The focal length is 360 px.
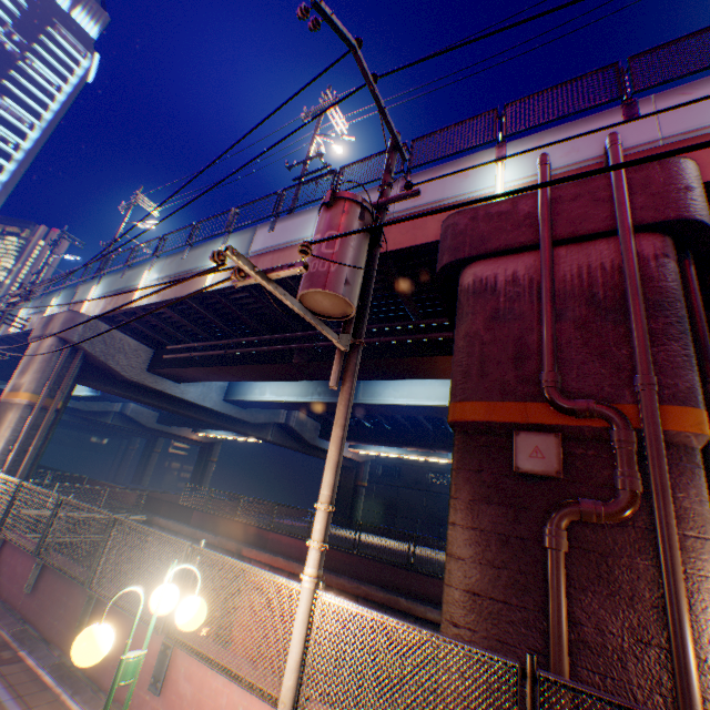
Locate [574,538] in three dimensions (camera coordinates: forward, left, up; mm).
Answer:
(4520, -2789, -2337)

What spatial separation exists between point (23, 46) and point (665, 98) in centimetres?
7368

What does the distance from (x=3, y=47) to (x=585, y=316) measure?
74.0m

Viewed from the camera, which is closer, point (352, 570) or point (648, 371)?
point (648, 371)

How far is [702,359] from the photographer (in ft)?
16.3

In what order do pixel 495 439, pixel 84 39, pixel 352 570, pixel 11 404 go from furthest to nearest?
pixel 84 39, pixel 11 404, pixel 352 570, pixel 495 439

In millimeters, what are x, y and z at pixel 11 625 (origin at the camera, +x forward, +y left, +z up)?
(6660, 6442, -5068)

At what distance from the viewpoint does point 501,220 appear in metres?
6.86

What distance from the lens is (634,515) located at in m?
4.33

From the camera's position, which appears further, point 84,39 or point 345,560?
point 84,39

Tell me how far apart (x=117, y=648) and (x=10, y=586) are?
4.33 m

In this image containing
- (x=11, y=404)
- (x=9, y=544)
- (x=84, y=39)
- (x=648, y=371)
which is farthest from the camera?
(x=84, y=39)

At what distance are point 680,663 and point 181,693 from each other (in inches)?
228

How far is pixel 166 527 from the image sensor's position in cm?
2092

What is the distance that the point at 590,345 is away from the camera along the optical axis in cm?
527

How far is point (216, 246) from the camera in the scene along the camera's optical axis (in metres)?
14.0

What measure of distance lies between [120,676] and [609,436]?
19.6 feet

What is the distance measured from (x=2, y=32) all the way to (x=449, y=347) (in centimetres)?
7196

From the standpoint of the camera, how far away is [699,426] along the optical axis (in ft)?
14.4

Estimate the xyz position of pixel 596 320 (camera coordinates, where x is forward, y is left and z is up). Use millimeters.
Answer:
(5379, -3656, 529)

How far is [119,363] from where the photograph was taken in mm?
18453

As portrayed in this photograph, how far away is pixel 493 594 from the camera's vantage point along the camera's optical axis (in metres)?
4.70

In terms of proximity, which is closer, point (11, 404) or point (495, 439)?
point (495, 439)
